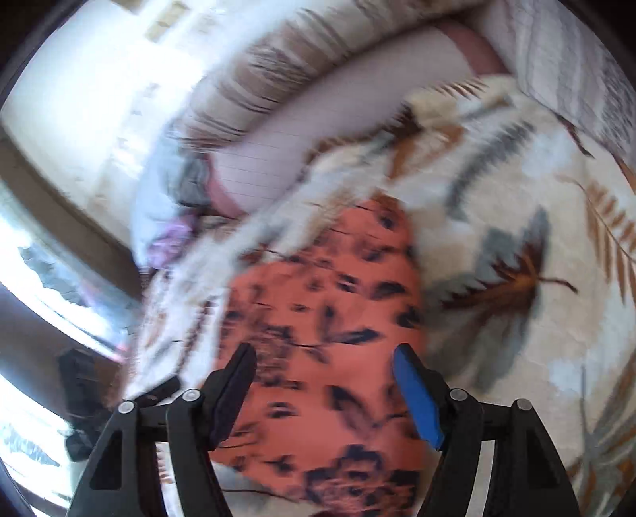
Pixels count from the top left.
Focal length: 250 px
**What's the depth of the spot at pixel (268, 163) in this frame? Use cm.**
Looks like 45.2cm.

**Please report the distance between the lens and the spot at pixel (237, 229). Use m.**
The depth is 0.542m.

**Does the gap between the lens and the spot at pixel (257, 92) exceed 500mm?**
no

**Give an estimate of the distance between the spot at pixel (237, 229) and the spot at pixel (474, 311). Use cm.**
Straight line: 51.5cm.

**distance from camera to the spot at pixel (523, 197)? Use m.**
That's 0.165m.

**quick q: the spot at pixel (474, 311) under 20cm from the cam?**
yes

